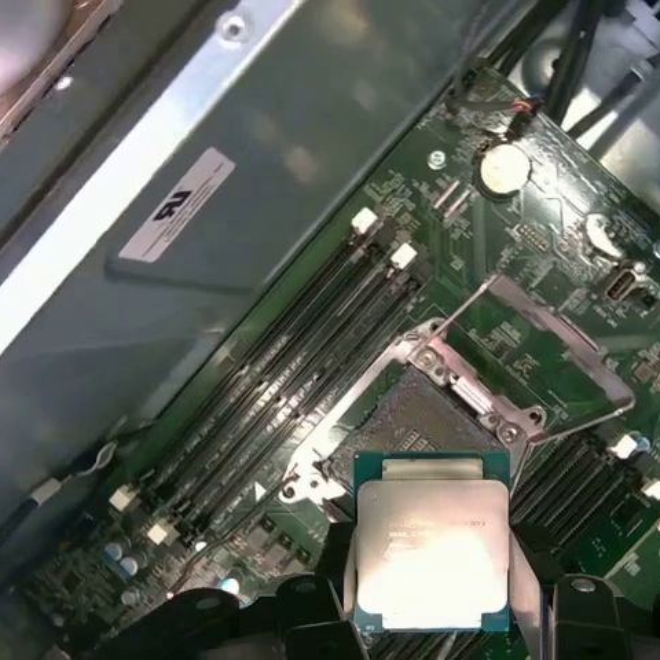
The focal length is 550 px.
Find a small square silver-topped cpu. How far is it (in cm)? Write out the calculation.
Location: (429, 535)
Opposite edges: (431, 480), (431, 629)
Apparent span = 629 - 480 = 149 px
True span ~ 4.2 cm
Depth = focal length * true span / apparent span = 550 * 4.2 / 149 = 15.5 cm
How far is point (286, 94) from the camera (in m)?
0.12
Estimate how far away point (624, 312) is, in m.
0.23
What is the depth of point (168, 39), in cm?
7.8
